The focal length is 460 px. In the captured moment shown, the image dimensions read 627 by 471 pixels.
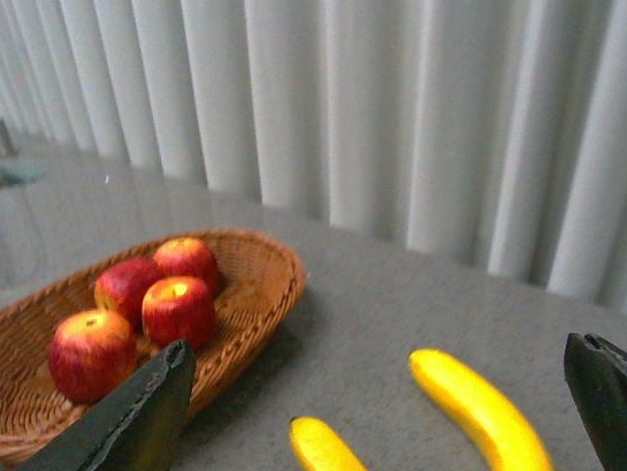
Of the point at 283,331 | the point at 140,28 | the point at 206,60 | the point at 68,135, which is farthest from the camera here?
the point at 68,135

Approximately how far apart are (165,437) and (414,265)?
1.836 feet

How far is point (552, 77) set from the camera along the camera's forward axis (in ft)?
1.60

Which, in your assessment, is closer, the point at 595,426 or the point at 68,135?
the point at 595,426

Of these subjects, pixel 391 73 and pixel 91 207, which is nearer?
pixel 391 73

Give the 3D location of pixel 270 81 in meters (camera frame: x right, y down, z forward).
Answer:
(-0.065, -0.238, 0.713)

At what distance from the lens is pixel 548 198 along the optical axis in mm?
557

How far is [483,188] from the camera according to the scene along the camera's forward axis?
0.61 meters

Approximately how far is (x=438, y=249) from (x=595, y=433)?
579 millimetres

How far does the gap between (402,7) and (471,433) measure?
502 mm

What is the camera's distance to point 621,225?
0.50 meters

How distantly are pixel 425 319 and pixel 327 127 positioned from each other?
34.3cm

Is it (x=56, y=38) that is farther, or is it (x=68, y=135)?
(x=68, y=135)

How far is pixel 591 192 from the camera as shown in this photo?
496mm

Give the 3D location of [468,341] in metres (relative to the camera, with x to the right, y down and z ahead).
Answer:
(0.162, 0.110, 0.470)

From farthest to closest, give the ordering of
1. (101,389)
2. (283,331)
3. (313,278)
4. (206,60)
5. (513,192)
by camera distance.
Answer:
(206,60) > (313,278) > (513,192) > (283,331) > (101,389)

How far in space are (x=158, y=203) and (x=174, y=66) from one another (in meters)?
0.26

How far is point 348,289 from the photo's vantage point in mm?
574

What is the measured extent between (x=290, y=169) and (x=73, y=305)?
0.40m

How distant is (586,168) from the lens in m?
0.49

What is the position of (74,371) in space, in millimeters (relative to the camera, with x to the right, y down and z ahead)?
(-197, 112, 378)

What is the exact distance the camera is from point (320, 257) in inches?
25.77

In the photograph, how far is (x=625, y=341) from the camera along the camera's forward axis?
454 mm
